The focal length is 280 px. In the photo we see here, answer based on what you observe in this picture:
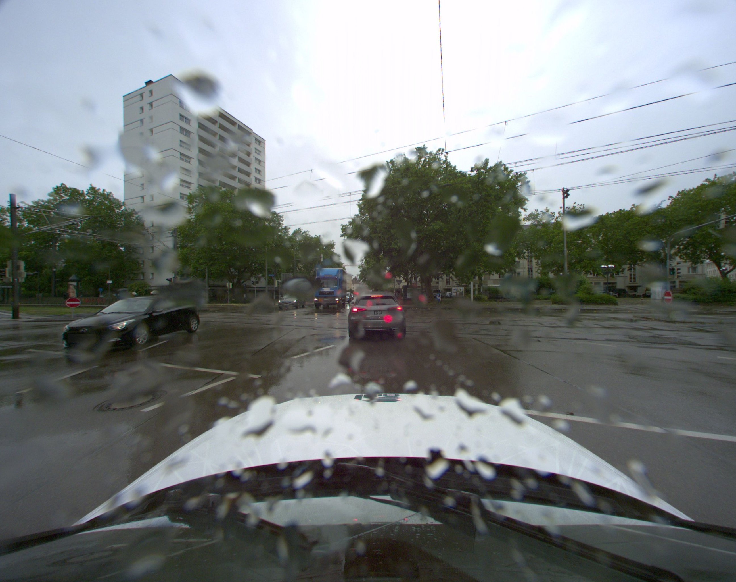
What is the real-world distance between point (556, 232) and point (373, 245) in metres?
37.7

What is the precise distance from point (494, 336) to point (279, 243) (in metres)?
54.8

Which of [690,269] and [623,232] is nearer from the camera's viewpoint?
[623,232]

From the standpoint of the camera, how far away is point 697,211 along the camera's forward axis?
41.4m

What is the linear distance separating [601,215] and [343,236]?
4641cm

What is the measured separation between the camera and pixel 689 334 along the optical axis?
813cm

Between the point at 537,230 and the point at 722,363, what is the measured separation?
55191mm

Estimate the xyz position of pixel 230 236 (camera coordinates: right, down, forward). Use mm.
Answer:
(-23223, -8494, 44793)

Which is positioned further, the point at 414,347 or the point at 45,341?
the point at 45,341

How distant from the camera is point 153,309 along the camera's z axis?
33.2ft

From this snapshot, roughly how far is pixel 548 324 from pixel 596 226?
52726mm

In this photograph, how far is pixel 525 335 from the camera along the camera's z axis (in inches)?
336

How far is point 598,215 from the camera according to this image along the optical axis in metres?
49.5

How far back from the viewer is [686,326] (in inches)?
401

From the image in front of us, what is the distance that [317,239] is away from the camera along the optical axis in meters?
75.9

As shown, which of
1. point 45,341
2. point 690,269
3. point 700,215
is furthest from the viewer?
point 690,269

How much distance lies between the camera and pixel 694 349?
20.2ft

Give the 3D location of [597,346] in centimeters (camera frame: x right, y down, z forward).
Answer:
(538, 136, 659)

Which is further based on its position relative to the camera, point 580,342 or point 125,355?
point 125,355

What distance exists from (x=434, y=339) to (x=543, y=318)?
8.42m

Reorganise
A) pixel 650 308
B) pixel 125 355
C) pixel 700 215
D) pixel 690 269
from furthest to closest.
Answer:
pixel 690 269 → pixel 700 215 → pixel 650 308 → pixel 125 355

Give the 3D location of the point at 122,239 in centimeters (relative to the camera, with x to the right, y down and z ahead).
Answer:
(-4801, -933, 5273)

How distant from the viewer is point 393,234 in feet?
94.2
